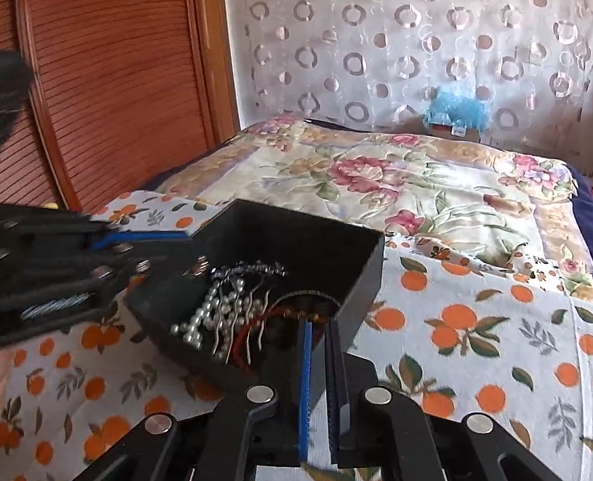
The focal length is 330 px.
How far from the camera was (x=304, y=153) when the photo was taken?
1.233 meters

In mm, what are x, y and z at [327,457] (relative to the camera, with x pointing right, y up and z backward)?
(15, -119, -150)

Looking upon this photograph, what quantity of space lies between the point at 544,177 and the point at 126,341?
1298 millimetres

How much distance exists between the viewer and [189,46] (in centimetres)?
108.0

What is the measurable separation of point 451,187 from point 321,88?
1347 millimetres

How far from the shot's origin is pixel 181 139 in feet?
3.920

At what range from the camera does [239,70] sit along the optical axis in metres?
2.076

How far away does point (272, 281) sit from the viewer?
0.823 feet

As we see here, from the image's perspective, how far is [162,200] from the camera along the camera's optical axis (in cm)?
40.6

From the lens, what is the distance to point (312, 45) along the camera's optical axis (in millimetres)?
1791

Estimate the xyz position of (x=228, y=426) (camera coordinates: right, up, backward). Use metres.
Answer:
(-0.016, -0.043, -0.066)

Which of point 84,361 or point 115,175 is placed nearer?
point 84,361

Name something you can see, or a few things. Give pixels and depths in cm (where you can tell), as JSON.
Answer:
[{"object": "pearl necklace", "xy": [209, 317]}, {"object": "wooden wardrobe", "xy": [82, 53], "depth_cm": 69.1}]

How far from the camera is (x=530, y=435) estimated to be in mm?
131

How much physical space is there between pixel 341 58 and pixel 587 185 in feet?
5.038

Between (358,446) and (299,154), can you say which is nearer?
(358,446)

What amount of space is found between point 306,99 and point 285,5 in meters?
0.678

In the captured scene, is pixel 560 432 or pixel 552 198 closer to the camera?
pixel 560 432
